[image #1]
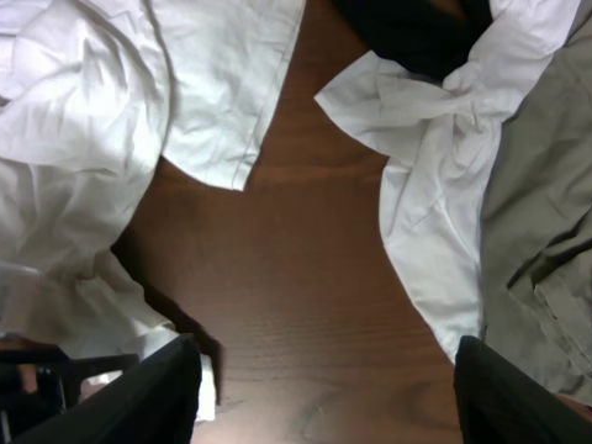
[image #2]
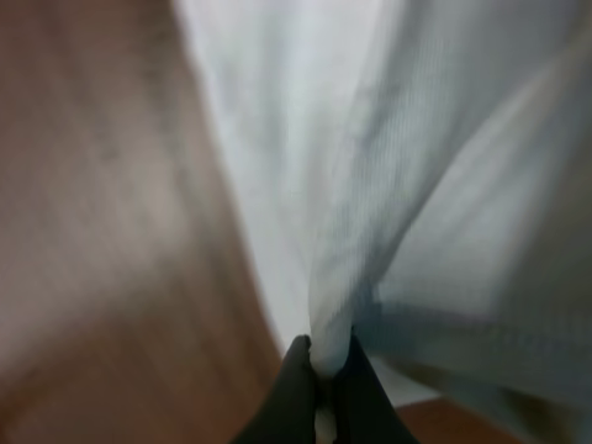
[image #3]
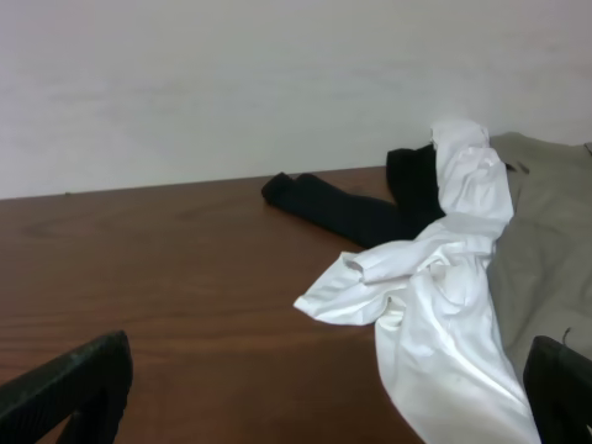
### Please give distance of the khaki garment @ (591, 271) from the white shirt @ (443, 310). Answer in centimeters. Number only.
11.7

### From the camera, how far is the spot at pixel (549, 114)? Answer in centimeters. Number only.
57.8

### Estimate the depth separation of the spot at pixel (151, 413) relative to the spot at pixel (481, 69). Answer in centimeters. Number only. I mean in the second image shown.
4.4

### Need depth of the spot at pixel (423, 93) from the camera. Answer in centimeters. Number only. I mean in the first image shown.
33.6

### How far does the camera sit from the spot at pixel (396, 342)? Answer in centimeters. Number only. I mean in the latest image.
29.6

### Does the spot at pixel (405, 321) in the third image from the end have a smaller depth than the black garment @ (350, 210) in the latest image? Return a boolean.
True

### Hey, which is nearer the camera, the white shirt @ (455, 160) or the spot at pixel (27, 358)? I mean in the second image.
white shirt @ (455, 160)

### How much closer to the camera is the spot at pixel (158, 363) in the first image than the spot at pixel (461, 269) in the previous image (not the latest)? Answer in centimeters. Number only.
3.3

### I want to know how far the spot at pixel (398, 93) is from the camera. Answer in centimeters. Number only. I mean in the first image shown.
34.4

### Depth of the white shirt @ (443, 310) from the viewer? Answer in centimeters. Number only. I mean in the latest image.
29.9

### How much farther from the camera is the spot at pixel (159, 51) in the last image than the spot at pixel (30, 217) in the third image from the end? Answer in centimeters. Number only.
18.1

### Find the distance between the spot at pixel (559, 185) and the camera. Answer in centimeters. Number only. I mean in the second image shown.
10.2

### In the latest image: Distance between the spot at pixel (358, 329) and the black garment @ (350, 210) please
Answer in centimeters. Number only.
16.8

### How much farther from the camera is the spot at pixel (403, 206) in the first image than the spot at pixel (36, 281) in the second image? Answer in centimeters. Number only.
20.8

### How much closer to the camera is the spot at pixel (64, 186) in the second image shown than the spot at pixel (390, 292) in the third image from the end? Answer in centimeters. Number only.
22.3

